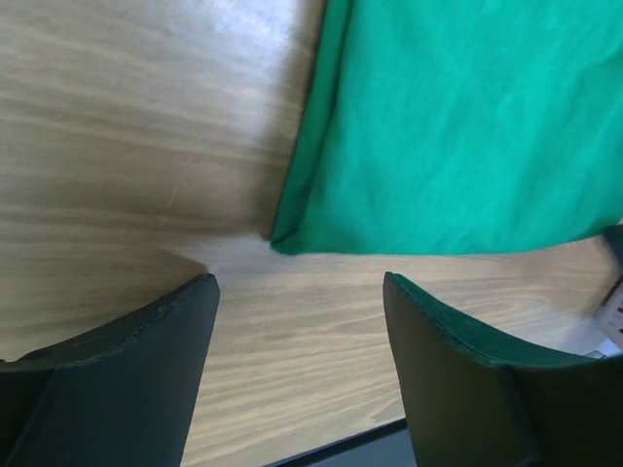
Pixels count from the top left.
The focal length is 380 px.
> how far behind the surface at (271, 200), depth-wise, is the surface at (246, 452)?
0.074 m
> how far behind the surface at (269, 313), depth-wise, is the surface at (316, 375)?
0.045 m
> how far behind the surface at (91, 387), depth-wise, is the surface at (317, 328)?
0.138 m
